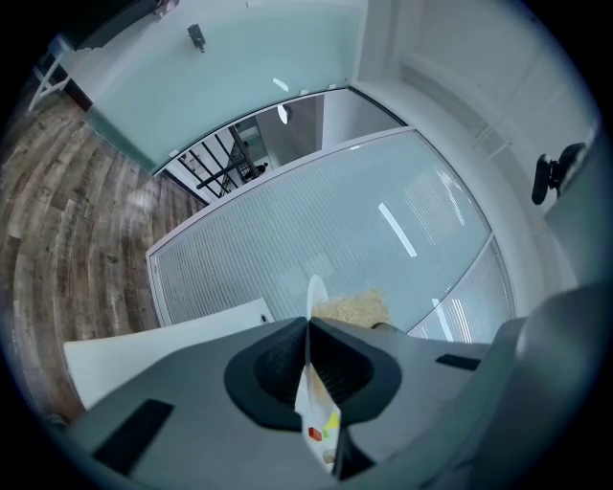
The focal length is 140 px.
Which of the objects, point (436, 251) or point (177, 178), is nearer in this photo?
point (436, 251)

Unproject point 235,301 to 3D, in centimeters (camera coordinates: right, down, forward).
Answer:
(-33.6, 29.6, 62.8)

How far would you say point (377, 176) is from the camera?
2.506 ft

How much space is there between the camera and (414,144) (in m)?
0.84

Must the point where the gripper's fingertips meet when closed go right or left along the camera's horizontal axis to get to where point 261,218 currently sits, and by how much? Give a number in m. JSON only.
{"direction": "left", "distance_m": 0.229}

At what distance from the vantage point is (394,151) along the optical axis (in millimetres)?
816

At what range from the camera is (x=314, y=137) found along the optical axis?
7.121 ft

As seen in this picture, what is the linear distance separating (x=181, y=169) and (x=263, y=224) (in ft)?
5.85

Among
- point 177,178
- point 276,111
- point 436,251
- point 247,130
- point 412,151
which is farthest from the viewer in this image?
point 247,130

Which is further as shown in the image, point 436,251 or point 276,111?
point 276,111

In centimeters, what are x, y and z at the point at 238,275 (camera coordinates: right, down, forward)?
(-32.5, 16.7, 65.6)

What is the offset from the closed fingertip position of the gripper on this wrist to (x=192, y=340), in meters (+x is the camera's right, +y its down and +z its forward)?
(-0.190, 0.107, 0.060)

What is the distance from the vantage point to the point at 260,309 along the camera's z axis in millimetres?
485

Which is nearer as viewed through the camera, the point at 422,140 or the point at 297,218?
the point at 297,218

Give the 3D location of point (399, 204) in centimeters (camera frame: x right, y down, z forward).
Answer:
(53.4, -20.6, 71.3)

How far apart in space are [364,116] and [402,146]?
2.709ft

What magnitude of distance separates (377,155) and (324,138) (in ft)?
5.19

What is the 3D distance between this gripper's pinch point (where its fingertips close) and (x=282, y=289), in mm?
559

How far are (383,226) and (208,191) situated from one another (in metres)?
2.43

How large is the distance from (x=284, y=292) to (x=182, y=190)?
1.89 metres

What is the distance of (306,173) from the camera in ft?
2.57

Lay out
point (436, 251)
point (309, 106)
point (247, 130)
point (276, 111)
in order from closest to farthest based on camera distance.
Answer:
point (436, 251), point (309, 106), point (276, 111), point (247, 130)

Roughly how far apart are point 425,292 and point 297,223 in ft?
2.48

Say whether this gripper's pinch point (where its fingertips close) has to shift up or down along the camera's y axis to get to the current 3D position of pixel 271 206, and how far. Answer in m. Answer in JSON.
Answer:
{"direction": "up", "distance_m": 0.237}

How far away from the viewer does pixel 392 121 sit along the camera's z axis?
3.311 feet

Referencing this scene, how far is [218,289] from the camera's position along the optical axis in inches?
25.36

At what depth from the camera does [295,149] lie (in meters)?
2.91
